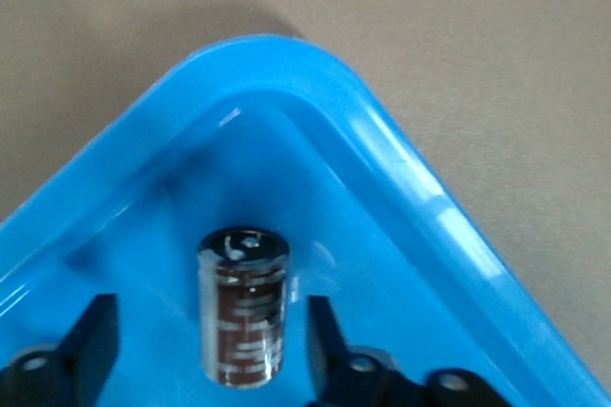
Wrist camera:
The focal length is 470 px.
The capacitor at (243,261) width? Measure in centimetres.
Roughly 2.7 centimetres.
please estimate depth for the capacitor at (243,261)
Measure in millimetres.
Roughly 145 millimetres from the viewpoint.
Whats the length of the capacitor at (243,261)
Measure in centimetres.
Around 5.1 centimetres long.
